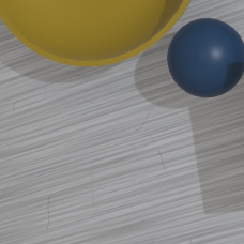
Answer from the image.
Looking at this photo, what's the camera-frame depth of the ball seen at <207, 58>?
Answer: Roughly 0.419 metres from the viewpoint.
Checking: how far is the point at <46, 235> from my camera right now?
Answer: About 0.492 metres.
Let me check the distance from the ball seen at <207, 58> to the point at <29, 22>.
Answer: That's roughly 0.107 metres.
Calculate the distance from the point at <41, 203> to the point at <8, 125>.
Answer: About 0.048 metres.
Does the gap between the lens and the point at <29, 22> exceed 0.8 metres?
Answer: Nope.
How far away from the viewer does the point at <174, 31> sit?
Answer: 0.465 metres.
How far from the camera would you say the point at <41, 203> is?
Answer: 0.493 metres, roughly.
